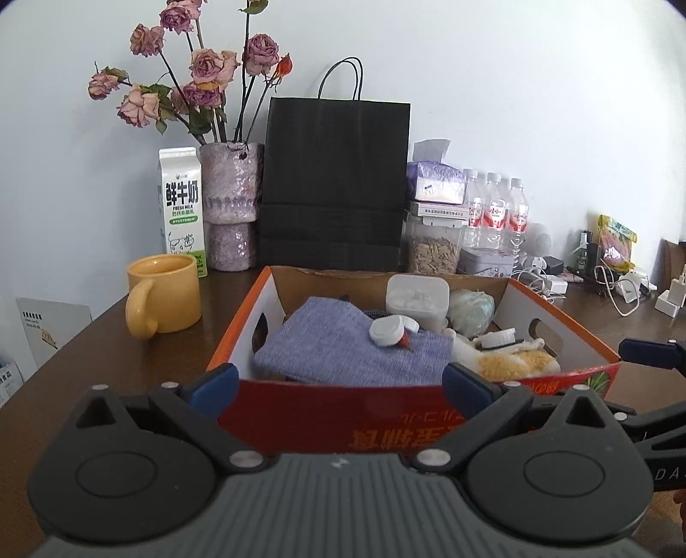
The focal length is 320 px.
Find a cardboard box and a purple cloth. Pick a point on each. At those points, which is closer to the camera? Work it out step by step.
Cardboard box: at (335, 412), depth ≈ 18.2 cm
Purple cloth: at (343, 344), depth ≈ 24.2 cm
Depths: 18.2 < 24.2
Closer to the camera: cardboard box
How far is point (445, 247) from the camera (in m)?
0.578
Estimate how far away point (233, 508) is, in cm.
4.3
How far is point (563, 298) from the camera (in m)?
0.554
